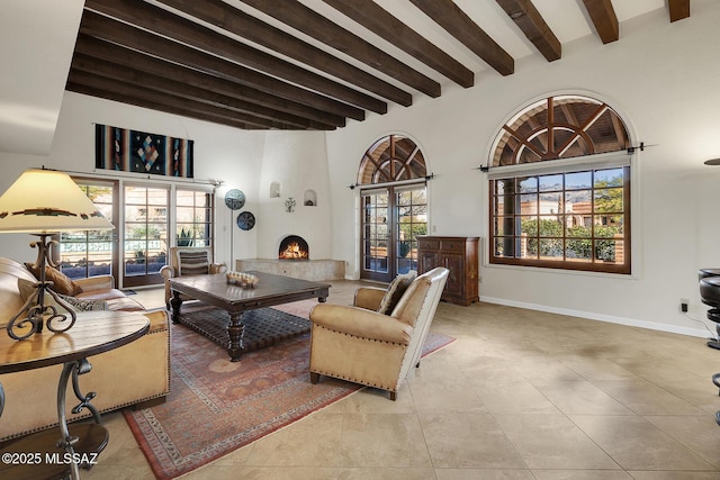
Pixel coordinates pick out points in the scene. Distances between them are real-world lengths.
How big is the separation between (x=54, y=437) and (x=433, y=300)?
2.21m

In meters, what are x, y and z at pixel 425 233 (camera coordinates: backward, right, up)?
(-5.99, 1.20, 0.12)

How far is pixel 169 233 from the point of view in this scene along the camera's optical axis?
263 inches

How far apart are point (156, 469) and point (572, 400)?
8.24 feet

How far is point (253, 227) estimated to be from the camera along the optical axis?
25.4ft

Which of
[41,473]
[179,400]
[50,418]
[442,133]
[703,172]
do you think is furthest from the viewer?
[442,133]

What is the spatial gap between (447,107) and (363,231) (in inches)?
116

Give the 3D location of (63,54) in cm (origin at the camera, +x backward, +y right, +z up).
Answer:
(-253, -229, 143)

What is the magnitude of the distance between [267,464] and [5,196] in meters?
1.73

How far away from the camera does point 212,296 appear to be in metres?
3.12

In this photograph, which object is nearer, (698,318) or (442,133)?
(698,318)

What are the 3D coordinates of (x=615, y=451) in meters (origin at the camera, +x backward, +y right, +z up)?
(-1.73, 1.35, -1.11)

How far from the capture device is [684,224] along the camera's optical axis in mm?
3637

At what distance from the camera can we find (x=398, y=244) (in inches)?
256

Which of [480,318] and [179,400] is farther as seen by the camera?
[480,318]

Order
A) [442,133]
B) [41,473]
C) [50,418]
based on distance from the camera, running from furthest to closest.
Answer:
1. [442,133]
2. [50,418]
3. [41,473]

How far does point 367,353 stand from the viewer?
89.7 inches

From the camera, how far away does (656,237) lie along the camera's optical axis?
381cm

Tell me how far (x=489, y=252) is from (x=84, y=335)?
4.93 meters

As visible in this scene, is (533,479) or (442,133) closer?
(533,479)

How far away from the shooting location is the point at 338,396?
230 cm

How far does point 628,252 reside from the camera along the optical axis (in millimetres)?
4027

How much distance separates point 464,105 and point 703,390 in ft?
14.8
